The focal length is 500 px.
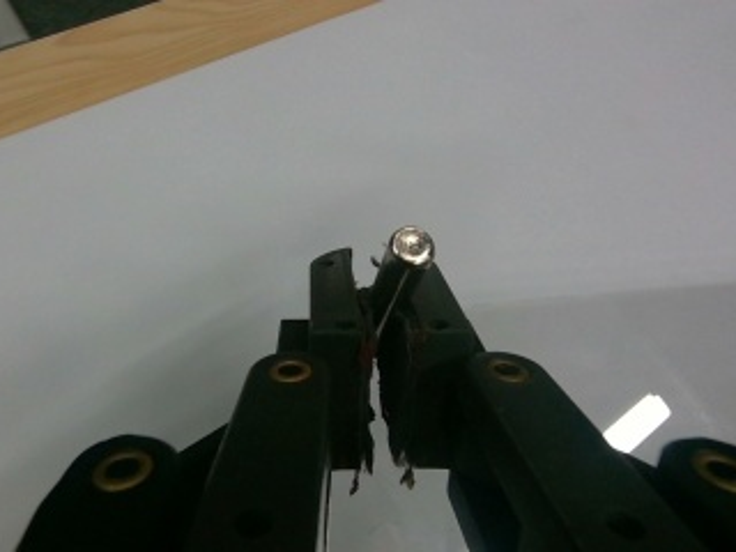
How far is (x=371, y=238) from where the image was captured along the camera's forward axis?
190mm

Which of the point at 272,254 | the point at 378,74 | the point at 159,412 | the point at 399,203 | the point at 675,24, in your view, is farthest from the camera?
the point at 675,24

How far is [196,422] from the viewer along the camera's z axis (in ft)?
0.48

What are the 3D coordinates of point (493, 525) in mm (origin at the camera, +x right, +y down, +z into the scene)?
(17, 34, 70)

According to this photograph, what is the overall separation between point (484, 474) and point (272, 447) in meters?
0.03

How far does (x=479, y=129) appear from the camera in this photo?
22.9 centimetres

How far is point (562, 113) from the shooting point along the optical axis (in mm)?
242

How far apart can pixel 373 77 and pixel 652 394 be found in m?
0.17

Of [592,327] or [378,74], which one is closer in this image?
[592,327]

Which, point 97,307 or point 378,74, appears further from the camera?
point 378,74

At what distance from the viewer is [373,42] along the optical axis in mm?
248

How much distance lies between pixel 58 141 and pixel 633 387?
233 mm

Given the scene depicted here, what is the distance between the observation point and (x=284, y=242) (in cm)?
18.3

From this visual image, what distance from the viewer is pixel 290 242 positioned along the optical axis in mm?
183

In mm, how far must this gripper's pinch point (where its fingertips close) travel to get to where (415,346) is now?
33

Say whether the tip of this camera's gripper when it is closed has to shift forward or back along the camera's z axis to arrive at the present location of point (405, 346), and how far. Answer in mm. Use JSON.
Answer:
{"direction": "back", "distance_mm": 28}

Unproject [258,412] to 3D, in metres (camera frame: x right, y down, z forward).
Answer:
(-0.015, 0.018, 0.065)

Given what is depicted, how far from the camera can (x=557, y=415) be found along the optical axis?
67 millimetres

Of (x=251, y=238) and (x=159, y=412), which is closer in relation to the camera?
(x=159, y=412)

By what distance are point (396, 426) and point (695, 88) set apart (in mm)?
269

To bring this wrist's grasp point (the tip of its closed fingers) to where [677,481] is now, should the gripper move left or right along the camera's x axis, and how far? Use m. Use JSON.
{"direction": "right", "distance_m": 0.036}

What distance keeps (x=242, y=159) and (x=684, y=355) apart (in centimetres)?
17.9

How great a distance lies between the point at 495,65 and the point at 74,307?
21.9 cm

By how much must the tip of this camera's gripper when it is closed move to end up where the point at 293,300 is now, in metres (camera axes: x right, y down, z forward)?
(-0.026, 0.006, 0.060)

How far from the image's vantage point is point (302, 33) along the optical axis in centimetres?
24.4

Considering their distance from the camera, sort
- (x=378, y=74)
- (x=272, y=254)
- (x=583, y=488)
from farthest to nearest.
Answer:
(x=378, y=74), (x=272, y=254), (x=583, y=488)

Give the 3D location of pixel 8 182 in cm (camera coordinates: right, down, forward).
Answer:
(-13.6, -3.5, 17.6)
